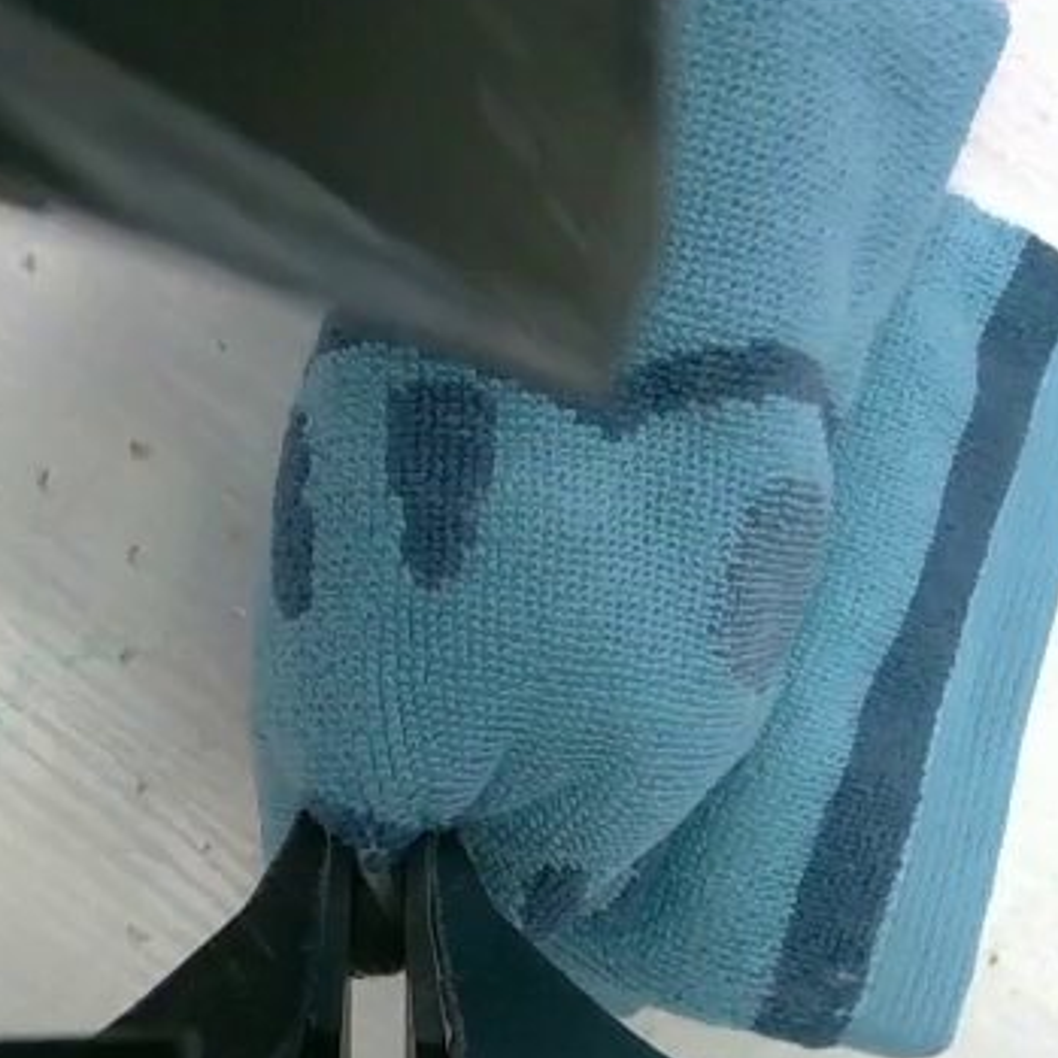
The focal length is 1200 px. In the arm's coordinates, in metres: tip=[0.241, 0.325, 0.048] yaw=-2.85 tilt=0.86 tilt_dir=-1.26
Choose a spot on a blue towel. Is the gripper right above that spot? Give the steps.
Blue towel: pixel (692, 635)
Going straight down, the gripper lands at: (387, 809)
Offset right in the picture ≈ 0.033 m
Offset up in the picture ≈ 0.024 m
Picture right, in the arm's axes = (cos(yaw), sin(yaw)) = (cos(-2.85), sin(-2.85)) = (-0.958, -0.287)
Picture up, in the arm's axes = (-sin(yaw), cos(yaw)) = (0.287, -0.958)
Move = offset right × picture right + offset up × picture up = 0.033 × (-0.958, -0.287) + 0.024 × (0.287, -0.958) = (-0.025, -0.032) m
New position = tip + move = (0.241, 0.325) + (-0.025, -0.032) = (0.216, 0.293) m
Length of the move = √((-0.025)² + (-0.032)²) = 0.041 m
Lined up (within 0.02 m)? 0.041 ≥ 0.02, so no
